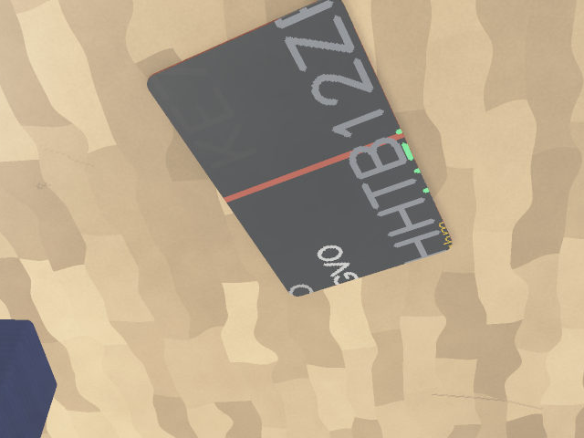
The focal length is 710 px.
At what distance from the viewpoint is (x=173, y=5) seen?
16.7cm

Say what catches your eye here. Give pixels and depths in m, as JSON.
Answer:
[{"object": "card", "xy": [305, 149], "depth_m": 0.190}]

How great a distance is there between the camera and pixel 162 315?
0.24 m

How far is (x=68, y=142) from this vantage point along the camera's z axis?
194mm

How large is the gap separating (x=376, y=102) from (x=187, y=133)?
0.05m

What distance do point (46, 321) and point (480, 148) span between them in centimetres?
15.3

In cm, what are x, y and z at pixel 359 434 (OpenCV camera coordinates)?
(2.6, 8.4, 27.5)

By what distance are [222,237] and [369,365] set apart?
0.246ft

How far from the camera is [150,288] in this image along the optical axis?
9.01 inches

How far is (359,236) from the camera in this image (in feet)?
0.69

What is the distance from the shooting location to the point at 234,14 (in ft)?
0.55

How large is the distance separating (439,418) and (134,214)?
13.9 centimetres

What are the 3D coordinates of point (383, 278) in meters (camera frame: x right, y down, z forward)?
(0.029, 0.019, 0.221)

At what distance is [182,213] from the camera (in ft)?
0.68

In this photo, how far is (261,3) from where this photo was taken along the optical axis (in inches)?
6.53
